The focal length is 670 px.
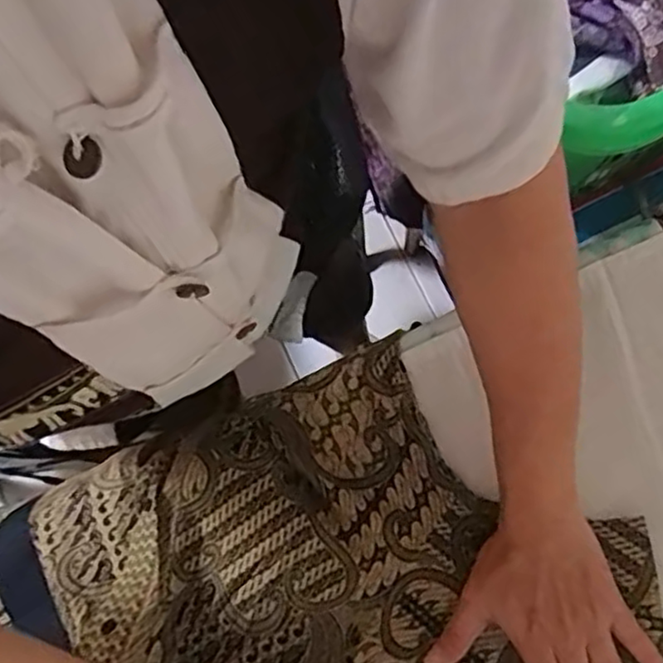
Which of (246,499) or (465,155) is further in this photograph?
(246,499)

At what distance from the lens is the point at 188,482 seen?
0.52 metres

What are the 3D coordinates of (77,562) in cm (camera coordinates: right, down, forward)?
(-18.1, 16.8, 51.1)

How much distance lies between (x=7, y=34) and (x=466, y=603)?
0.42 meters

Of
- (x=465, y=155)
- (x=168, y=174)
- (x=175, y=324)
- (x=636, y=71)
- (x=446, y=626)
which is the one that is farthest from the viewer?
(x=636, y=71)

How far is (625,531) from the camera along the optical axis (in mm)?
464

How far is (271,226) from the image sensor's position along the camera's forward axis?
0.37m

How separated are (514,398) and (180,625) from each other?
28.5 centimetres

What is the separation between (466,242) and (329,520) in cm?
24.7

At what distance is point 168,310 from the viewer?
33.9cm

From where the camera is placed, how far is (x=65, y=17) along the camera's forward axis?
0.21 meters

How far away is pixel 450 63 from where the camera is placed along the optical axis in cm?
27.6

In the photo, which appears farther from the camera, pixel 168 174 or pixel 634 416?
pixel 634 416

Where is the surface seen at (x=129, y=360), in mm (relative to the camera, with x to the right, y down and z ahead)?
(-101, 15, 358)

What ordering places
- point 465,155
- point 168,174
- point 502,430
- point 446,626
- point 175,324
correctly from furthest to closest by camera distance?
point 446,626, point 502,430, point 175,324, point 465,155, point 168,174

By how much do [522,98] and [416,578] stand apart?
0.35 metres

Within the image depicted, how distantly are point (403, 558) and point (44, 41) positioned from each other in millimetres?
398

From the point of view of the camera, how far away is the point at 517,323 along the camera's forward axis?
0.38 metres

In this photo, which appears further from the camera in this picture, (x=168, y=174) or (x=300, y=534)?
(x=300, y=534)

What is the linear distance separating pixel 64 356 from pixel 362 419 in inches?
9.74

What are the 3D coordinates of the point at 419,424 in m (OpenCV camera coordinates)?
(0.069, 0.072, 0.508)

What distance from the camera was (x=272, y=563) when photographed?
0.49 m

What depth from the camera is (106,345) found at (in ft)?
1.11
